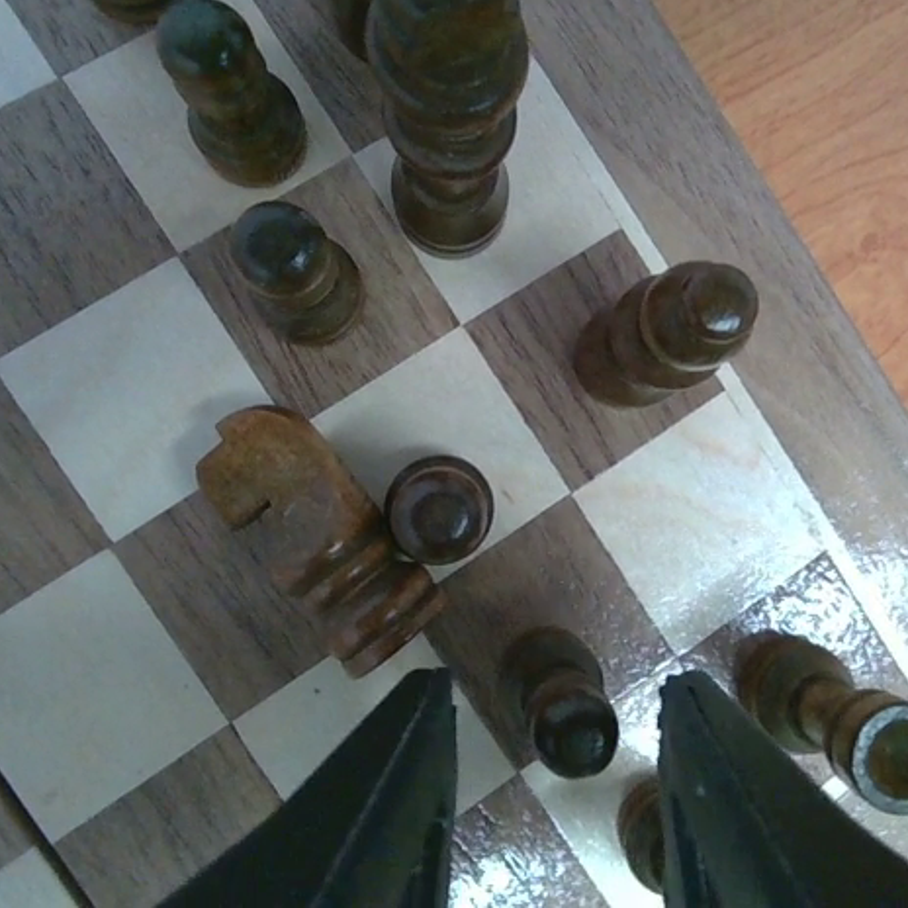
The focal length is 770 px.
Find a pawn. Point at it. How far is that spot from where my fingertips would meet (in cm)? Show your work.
Where the fingertips would meet: pixel (560, 720), depth ≈ 9.5 cm
Pawn: pixel (245, 116), depth ≈ 9.8 cm
Ahead = object depth − fingertip depth = 9.8 − 9.5 = 0.3 cm
Right of the fingertips ≈ -4.1 cm
Down from the fingertips ≈ -7.7 cm
Distance = √(ahead² + right² + down²) = √(0.3² + (-4.1)² + (-7.7)²) = 8.7 cm
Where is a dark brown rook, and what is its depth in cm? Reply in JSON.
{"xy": [889, 746], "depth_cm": 9.1}
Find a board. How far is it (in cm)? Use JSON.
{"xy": [136, 697], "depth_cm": 10.7}
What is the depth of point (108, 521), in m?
0.108
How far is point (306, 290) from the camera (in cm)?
9.1
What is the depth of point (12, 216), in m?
0.108
